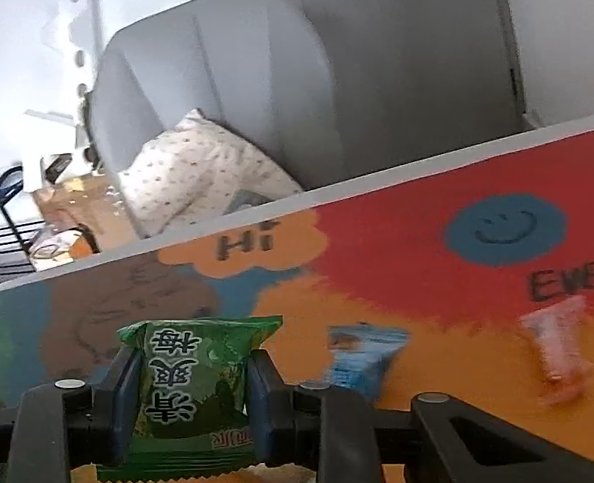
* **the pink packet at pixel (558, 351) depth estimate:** 26 cm
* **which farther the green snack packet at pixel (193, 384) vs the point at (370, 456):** The green snack packet at pixel (193, 384)
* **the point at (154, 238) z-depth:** 55 cm
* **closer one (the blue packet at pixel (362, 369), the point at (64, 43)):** The blue packet at pixel (362, 369)
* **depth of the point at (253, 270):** 45 cm
